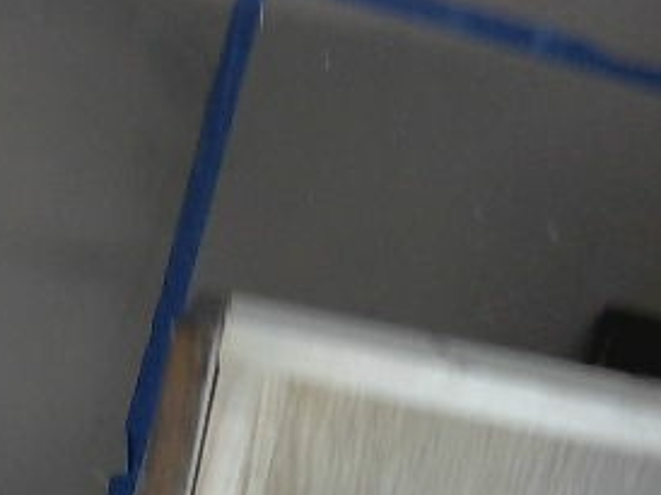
Question: Tell me how far into the scene point 196,245 sits, measured from the camera.
A) 24 cm B) 41 cm C) 70 cm
Answer: B

Question: Give me the range from the camera to point 264,259.
A) 19 cm B) 41 cm
Answer: B

Question: Along the optical axis, what's the offset from point 536,389 to point 336,249?
A) 16 cm B) 11 cm
Answer: A

Question: Quick check: how far is point 290,126 from point 227,276?
A) 4 cm B) 6 cm
Answer: B

Question: Please tell me the depth of point 290,126 as seen from the camera.
A) 41 cm B) 61 cm
Answer: A

